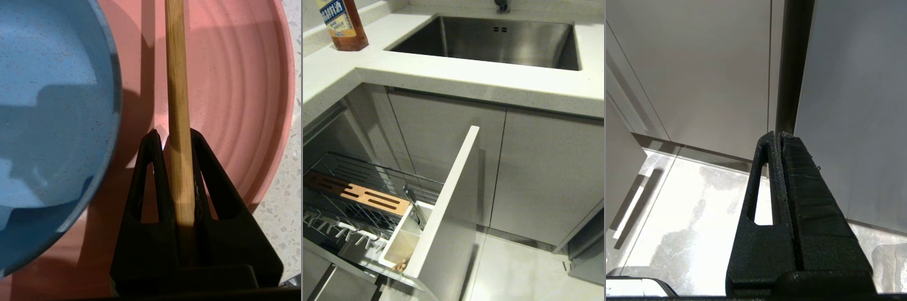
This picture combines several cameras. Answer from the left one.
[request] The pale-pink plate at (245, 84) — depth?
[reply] about 13.3 cm
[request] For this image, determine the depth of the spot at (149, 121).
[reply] about 13.7 cm
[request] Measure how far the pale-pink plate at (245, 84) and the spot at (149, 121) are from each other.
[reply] about 5.1 cm
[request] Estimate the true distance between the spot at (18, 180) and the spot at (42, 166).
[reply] about 1.3 cm
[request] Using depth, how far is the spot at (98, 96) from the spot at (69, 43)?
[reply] about 2.9 cm
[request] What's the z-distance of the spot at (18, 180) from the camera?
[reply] about 12.9 cm
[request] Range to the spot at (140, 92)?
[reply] about 13.8 cm
